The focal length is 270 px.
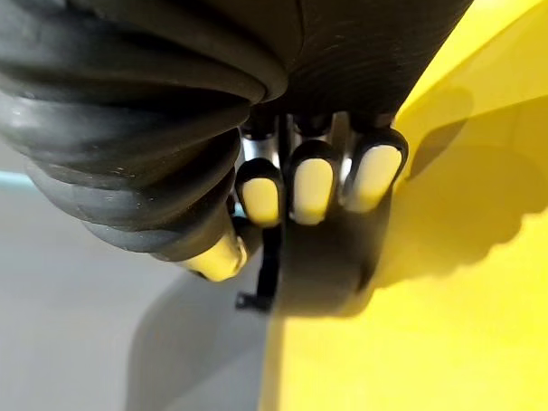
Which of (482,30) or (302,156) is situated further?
(482,30)

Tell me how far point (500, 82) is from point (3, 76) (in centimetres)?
17.1

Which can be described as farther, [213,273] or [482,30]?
[482,30]

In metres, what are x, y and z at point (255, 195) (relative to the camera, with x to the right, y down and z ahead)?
(-0.007, -0.004, 0.099)

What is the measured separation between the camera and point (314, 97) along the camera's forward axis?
83 mm

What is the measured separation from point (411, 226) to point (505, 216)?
0.038 meters

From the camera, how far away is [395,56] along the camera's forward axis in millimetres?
68

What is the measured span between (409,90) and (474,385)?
98mm

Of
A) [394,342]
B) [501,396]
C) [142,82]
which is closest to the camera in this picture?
[142,82]

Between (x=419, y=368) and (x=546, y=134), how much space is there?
0.326ft

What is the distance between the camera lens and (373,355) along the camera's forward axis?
129 mm

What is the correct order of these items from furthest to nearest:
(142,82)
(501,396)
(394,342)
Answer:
(394,342) > (501,396) > (142,82)

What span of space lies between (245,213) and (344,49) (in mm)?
65

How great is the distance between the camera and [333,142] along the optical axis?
0.106 metres

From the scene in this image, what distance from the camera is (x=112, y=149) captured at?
1.73 inches

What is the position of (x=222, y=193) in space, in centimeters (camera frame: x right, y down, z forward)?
(-1.4, -0.3, 7.3)

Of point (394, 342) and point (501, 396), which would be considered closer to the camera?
point (501, 396)

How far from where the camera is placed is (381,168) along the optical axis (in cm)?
10.4

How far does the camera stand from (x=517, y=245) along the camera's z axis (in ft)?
0.304

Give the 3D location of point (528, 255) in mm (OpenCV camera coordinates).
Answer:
(82, 16, 89)

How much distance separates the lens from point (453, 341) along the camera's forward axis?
10.0 cm

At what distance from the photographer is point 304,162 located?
0.096 m

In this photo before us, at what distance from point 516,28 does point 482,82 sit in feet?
0.087
